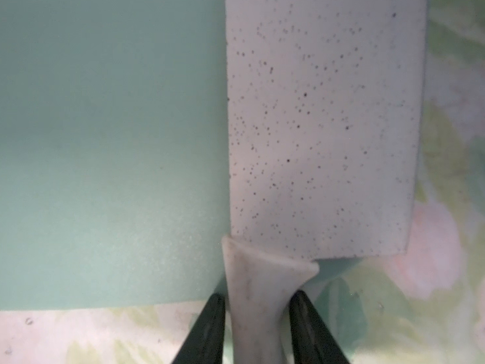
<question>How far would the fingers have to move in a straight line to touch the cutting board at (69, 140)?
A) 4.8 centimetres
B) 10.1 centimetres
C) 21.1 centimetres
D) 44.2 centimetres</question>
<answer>B</answer>
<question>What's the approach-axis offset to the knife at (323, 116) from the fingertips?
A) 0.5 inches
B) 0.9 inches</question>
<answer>B</answer>
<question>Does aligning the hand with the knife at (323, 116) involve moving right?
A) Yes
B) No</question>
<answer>A</answer>
